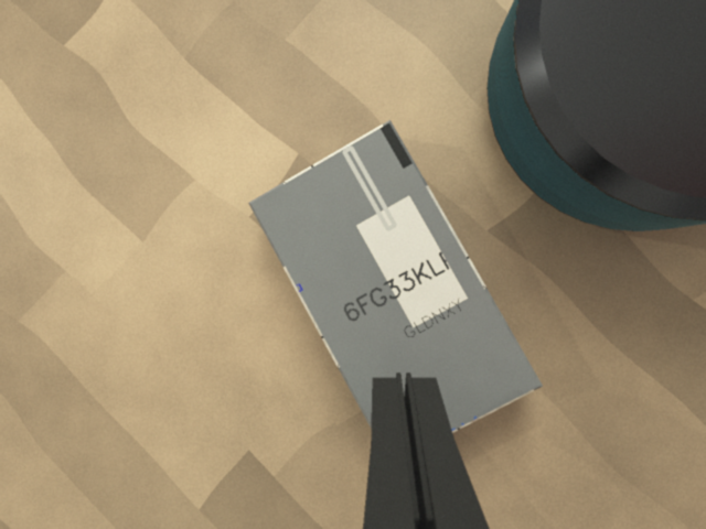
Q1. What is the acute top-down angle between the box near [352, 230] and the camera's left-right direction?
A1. ~61°

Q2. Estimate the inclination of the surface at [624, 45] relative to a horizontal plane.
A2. ~0°

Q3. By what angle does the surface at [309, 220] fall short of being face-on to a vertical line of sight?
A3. ~0°

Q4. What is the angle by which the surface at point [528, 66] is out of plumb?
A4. ~45°

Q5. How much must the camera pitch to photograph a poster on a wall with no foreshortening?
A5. ~85°

